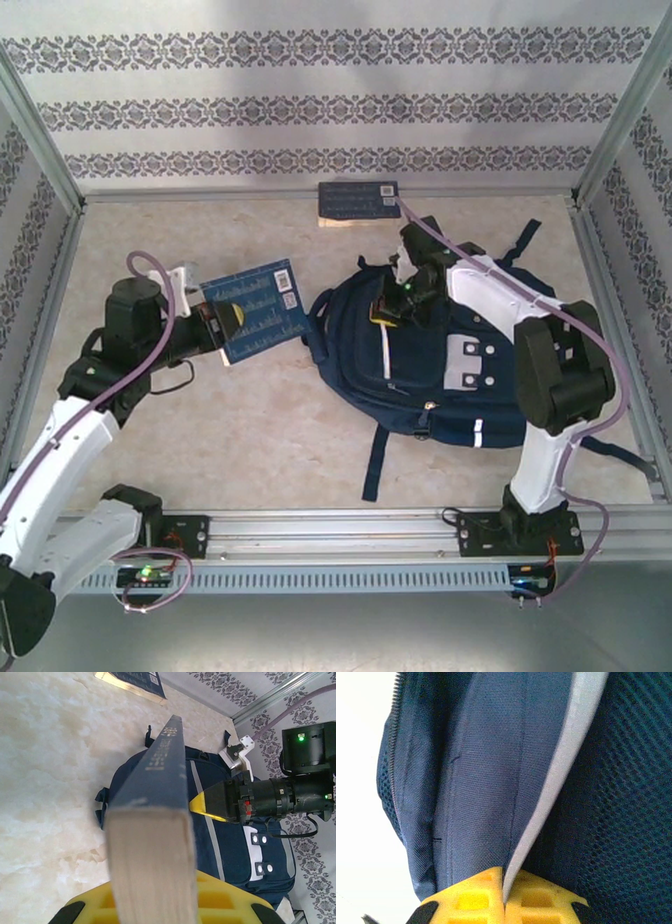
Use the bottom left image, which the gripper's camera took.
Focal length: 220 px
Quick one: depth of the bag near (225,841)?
37.9 cm
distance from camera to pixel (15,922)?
23.2 cm
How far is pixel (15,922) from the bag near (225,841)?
30.6 cm
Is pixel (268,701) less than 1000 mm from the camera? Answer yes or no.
yes
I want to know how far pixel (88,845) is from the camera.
31.3 cm
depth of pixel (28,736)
30.6 cm
